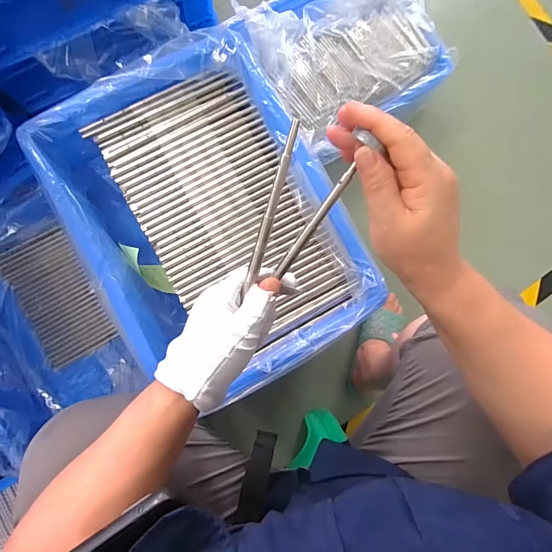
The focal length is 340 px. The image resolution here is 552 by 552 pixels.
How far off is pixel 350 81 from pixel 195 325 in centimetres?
60.0

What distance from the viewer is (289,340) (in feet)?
1.363

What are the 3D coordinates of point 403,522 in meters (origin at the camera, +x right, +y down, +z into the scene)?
(0.078, 0.151, 0.210)

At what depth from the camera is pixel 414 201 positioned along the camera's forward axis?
216 mm

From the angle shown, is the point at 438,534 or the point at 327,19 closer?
the point at 438,534

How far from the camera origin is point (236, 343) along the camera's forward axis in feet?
0.824

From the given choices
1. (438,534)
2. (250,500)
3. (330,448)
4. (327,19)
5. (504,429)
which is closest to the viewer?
(438,534)

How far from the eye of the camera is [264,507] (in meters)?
0.343

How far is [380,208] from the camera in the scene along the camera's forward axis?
22.3 cm

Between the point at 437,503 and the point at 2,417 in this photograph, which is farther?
the point at 2,417

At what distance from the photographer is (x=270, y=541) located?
22.2 centimetres

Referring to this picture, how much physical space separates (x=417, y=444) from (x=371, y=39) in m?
0.712

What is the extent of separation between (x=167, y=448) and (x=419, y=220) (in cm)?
23.6

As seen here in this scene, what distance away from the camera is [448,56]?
68.5cm

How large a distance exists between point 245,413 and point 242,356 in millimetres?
515

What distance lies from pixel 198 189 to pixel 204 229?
55 millimetres

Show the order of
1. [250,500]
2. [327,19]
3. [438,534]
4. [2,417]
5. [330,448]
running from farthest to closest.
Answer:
[327,19], [2,417], [330,448], [250,500], [438,534]

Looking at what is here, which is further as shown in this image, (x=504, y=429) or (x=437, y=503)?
(x=504, y=429)

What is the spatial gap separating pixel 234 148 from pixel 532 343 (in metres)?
0.395

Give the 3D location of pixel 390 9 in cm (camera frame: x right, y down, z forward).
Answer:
(22.6, -52.4, 67.1)

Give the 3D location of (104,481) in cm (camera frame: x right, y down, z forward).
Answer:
(-12.1, 14.4, 24.0)

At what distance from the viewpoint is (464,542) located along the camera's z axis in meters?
0.188

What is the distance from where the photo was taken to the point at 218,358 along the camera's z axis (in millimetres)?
249
